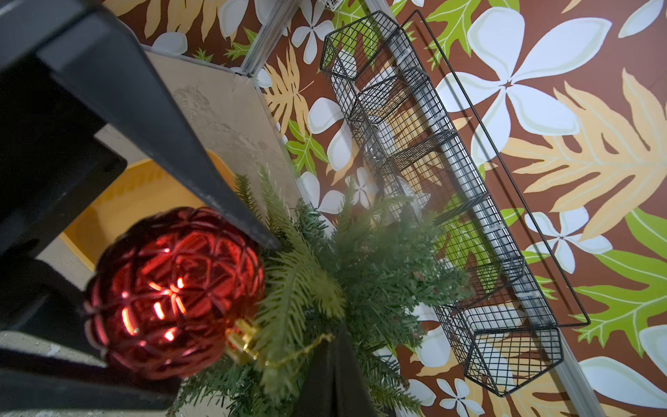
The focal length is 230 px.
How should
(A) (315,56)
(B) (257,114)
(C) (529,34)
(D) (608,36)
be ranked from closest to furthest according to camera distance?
1. (D) (608,36)
2. (C) (529,34)
3. (A) (315,56)
4. (B) (257,114)

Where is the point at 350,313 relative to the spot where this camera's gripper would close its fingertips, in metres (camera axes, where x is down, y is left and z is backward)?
(0.030, -0.014, -0.097)

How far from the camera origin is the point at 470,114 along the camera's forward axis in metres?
0.423

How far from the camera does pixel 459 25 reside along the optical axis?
41.0 cm

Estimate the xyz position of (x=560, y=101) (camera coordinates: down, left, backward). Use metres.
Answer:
(-0.148, -0.342, -0.349)

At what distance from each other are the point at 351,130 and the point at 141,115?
0.553 m

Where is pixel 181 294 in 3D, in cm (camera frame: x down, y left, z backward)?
(2.4, 4.4, -6.8)

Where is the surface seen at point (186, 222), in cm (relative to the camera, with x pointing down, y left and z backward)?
(0.5, 4.8, -7.7)

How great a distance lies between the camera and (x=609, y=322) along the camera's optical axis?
36.0 centimetres

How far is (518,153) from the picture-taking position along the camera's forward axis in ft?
1.282

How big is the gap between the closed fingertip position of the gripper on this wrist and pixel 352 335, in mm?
117

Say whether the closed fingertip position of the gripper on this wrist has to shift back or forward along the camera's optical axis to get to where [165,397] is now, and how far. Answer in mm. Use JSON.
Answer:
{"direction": "back", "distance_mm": 19}

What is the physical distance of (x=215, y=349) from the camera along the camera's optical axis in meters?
0.075

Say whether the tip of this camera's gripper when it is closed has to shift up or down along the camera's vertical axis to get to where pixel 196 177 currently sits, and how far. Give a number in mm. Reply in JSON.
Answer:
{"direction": "up", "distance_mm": 60}

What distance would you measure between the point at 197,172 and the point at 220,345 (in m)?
0.052

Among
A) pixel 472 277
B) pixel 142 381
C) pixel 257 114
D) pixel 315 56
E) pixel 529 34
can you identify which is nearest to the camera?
pixel 142 381

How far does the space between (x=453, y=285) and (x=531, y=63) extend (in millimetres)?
405

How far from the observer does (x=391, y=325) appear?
193 mm

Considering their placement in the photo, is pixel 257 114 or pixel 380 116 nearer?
pixel 380 116

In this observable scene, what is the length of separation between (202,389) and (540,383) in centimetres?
57.6

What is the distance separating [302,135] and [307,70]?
16.0cm

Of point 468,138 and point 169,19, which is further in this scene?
point 169,19

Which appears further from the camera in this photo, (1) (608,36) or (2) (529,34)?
(2) (529,34)

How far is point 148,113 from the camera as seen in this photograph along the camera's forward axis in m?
0.064

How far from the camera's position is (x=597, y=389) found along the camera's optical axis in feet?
1.255

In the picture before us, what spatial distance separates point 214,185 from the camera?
7.5 cm

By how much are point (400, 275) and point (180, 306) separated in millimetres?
134
